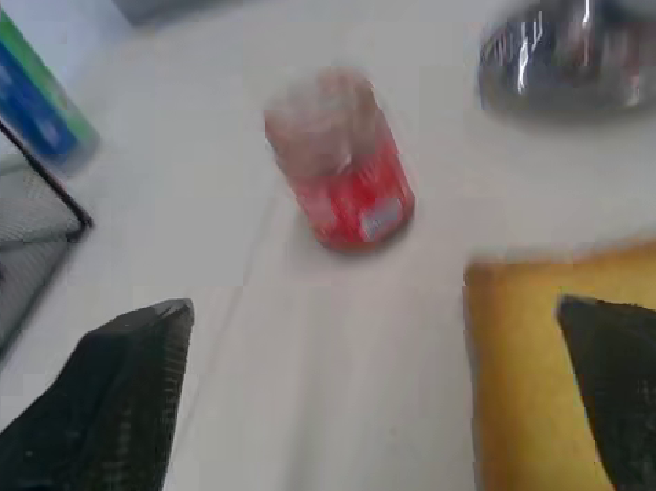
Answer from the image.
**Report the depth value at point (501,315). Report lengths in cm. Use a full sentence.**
From the lens, point (501,315) is about 22.0cm away.

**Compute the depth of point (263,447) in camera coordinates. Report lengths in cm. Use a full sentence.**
Relative to the camera, point (263,447) sits at a depth of 22.2cm.

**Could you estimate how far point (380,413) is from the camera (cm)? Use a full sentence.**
Relative to the camera, point (380,413) sits at a depth of 21.3cm.

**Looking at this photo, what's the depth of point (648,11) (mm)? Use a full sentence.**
Point (648,11) sits 325mm from the camera.

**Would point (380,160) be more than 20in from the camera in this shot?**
No

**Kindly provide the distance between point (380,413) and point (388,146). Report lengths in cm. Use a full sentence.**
The direct distance between point (380,413) and point (388,146) works out to 12.7cm.

